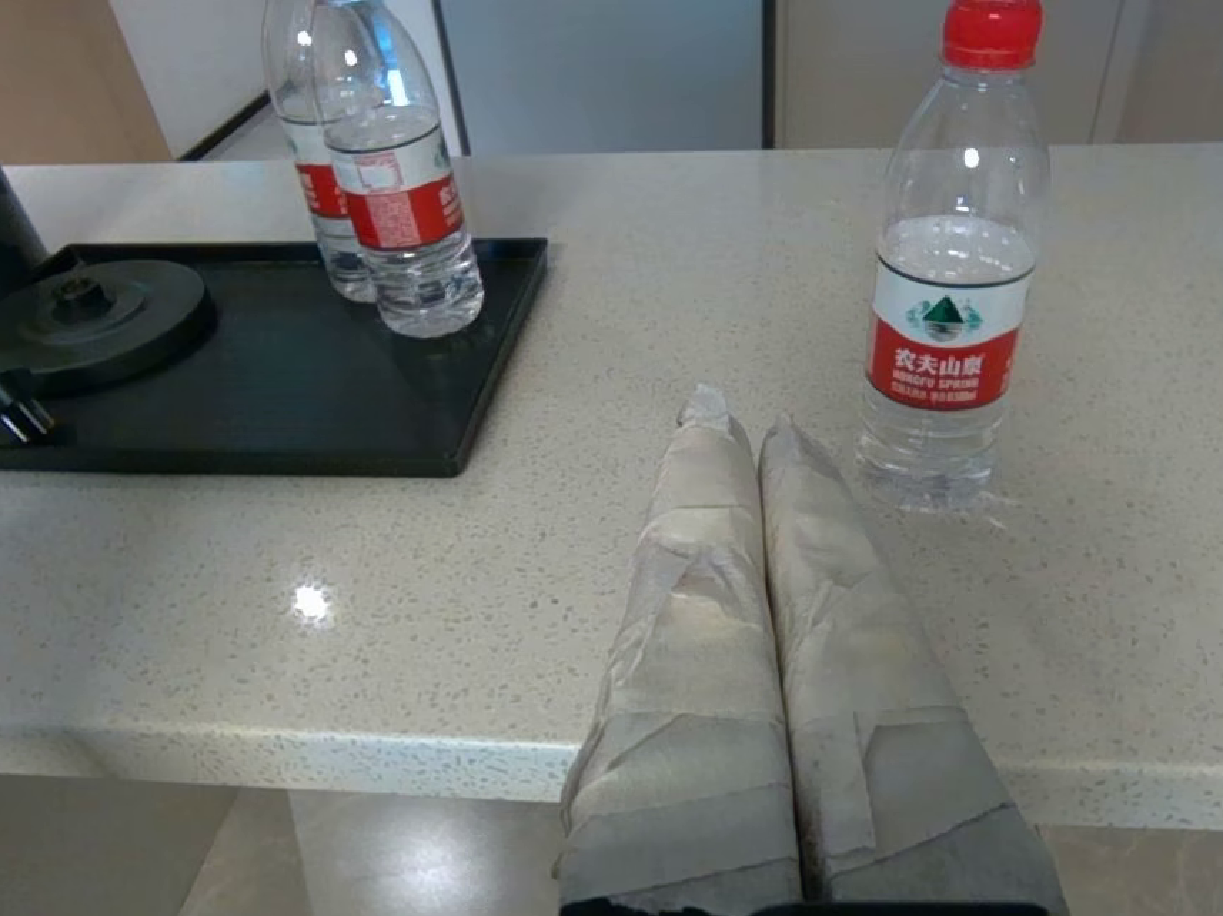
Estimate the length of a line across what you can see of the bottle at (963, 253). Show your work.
Real size ≈ 5.9 cm
Endpoints: (876, 244), (1035, 261)
Size in pixels = sqrt((1035 - 876)^2 + (261 - 244)^2) = 160 px
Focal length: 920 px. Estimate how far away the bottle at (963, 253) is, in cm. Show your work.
Depth = focal length * real size / size in pixels = 920 * 5.9 / 160 = 33.9 cm
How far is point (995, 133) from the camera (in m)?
0.318
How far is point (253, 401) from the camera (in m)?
0.509
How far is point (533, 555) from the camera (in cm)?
41.2
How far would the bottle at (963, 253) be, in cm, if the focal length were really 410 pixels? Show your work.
Depth = focal length * real size / size in pixels = 410 * 5.9 / 160 = 15.1 cm
